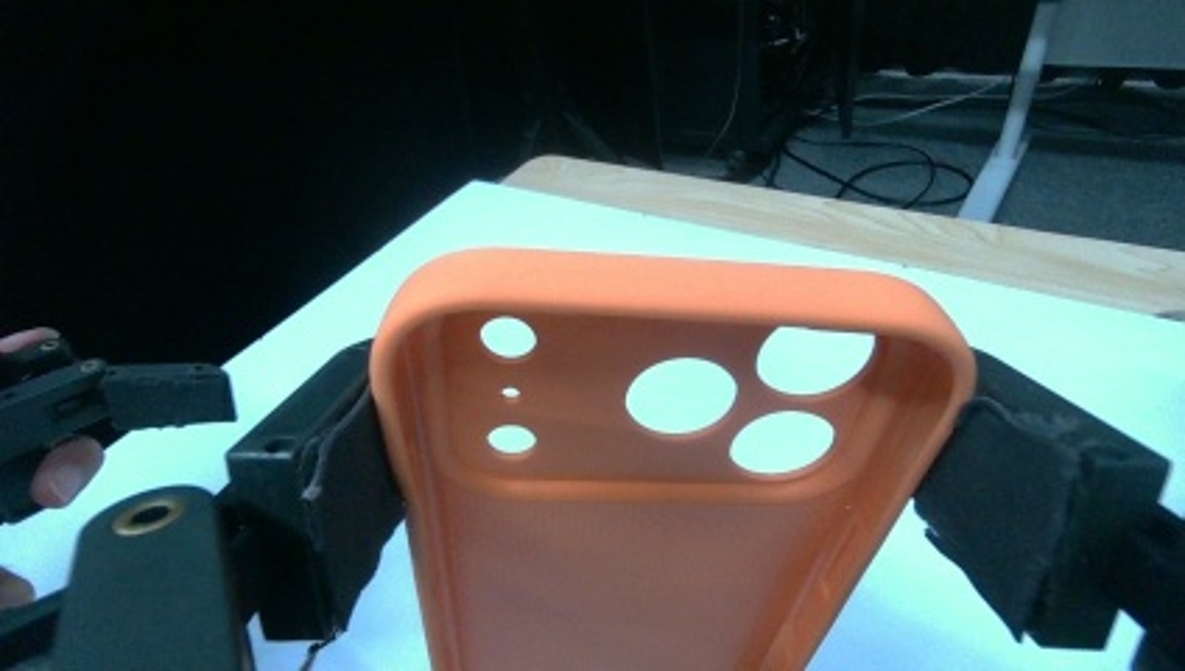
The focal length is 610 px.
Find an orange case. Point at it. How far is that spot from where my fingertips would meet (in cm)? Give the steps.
Where the fingertips would meet: at (639, 369), depth ≈ 11.2 cm
Orange case: at (616, 552), depth ≈ 9.9 cm
Ahead = object depth − fingertip depth = 9.9 − 11.2 = -1.3 cm
Right of the fingertips ≈ -0.5 cm
Down from the fingertips ≈ 2.9 cm
Distance = √(ahead² + right² + down²) = √((-1.3)² + (-0.5)² + 2.9²) = 3.2 cm
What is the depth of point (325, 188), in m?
1.130
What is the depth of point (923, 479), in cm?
8.5
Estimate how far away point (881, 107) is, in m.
1.873
